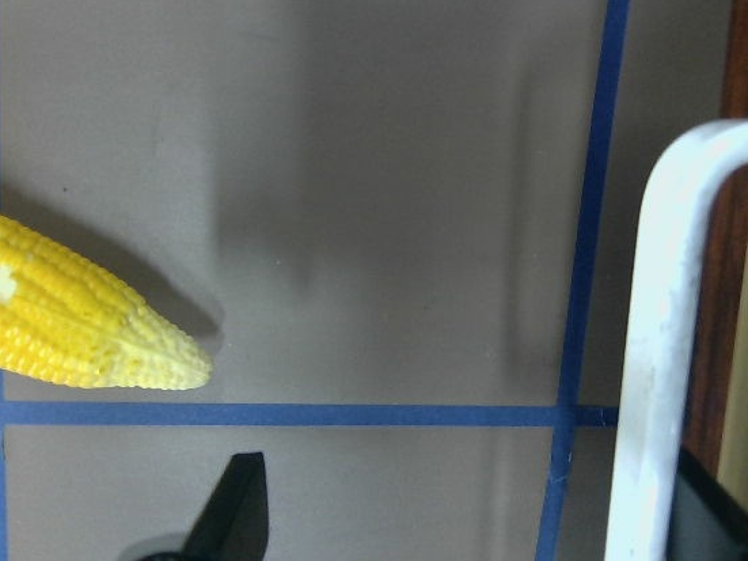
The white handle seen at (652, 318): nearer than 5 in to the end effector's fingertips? Yes.
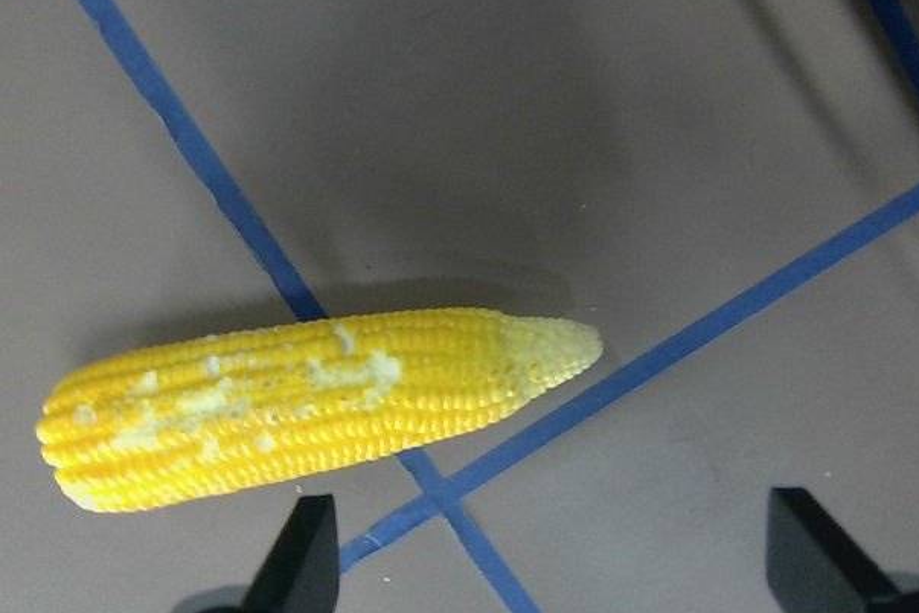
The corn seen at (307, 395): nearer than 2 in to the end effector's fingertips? No.
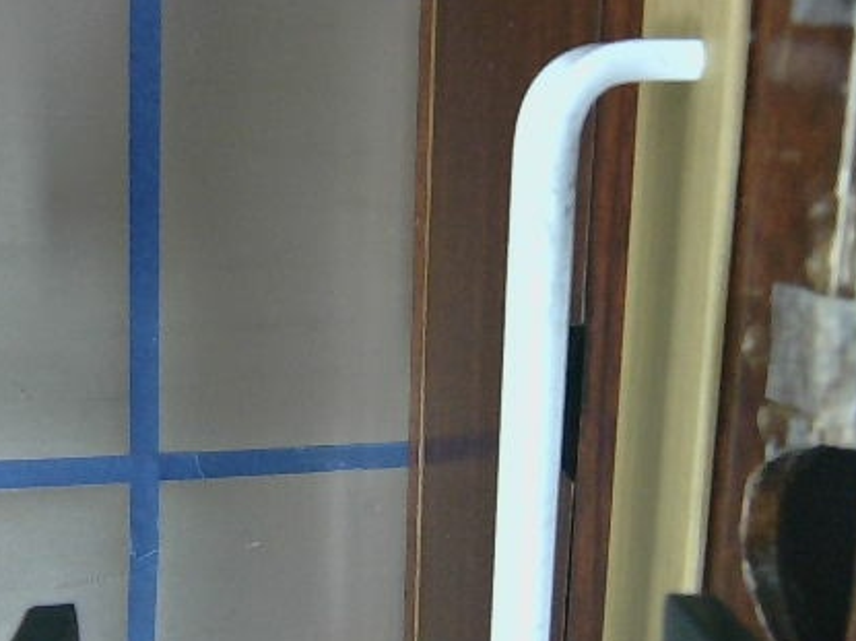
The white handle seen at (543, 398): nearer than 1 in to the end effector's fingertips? No.
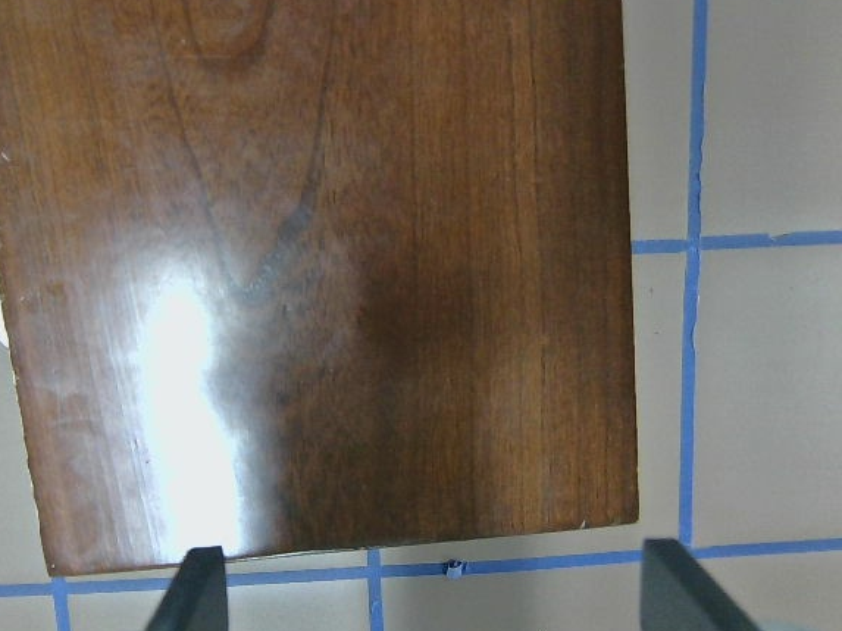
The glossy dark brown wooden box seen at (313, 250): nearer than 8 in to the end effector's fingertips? Yes.
